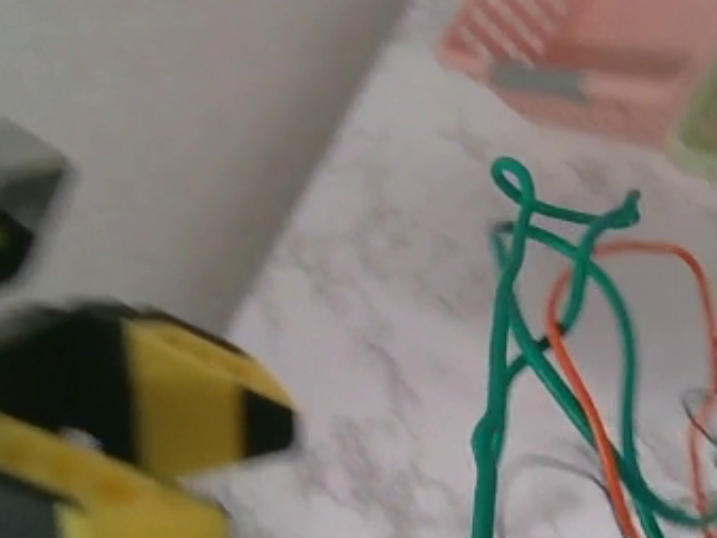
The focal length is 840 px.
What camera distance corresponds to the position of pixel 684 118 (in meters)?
0.36

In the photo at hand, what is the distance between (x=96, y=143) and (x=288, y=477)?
32.4cm

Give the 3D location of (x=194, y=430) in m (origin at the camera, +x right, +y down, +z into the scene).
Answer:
(-0.054, 0.054, 0.281)

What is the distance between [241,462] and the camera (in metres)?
0.28

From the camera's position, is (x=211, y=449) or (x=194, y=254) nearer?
(x=211, y=449)

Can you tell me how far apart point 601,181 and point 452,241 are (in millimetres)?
119

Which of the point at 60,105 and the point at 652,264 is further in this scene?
the point at 60,105

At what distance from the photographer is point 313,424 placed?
604mm

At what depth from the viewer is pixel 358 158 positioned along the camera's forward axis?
725 millimetres

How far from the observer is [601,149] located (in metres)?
0.51

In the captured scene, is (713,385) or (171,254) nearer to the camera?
(713,385)

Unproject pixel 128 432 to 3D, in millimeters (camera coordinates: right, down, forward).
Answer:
(-76, 55, 286)

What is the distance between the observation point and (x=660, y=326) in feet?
1.38

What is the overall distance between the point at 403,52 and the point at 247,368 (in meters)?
0.52

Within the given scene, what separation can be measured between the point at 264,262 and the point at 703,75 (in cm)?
52.3

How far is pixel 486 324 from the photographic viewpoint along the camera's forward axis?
52.0 cm

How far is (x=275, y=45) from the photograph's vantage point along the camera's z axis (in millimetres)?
791

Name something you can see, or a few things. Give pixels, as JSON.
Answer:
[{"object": "green strand", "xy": [507, 334]}]
